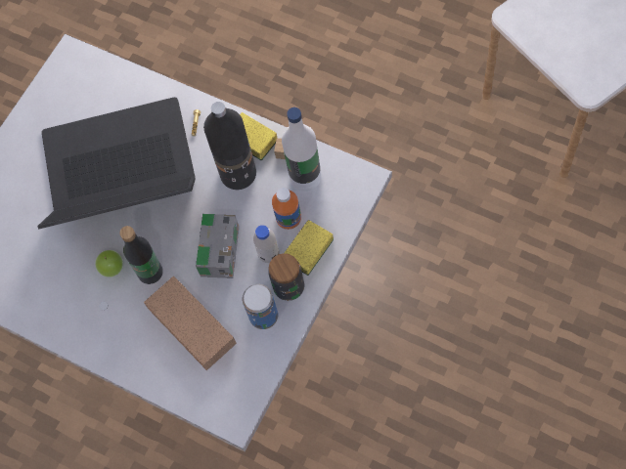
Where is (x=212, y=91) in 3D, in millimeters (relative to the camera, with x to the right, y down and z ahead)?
(-346, -495, 3691)

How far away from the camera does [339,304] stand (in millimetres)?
3349

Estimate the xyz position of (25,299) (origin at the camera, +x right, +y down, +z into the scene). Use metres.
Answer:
(-0.661, 0.150, 2.458)

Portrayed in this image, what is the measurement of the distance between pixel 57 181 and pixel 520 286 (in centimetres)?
150.4

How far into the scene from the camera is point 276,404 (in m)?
3.237

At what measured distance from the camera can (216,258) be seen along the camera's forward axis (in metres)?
2.391

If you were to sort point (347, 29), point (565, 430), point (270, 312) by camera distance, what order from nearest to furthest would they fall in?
point (270, 312) < point (565, 430) < point (347, 29)

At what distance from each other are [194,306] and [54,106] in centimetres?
67.4

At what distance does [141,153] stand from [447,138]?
130.9cm

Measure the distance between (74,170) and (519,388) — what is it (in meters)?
1.484

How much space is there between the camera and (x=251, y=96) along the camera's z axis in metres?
3.671

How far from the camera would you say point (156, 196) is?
2.331m

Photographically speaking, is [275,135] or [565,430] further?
[565,430]

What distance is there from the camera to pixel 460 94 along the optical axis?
3.614m

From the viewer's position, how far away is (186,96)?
8.669ft

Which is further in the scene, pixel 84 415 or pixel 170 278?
pixel 84 415

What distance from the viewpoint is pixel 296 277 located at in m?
2.315
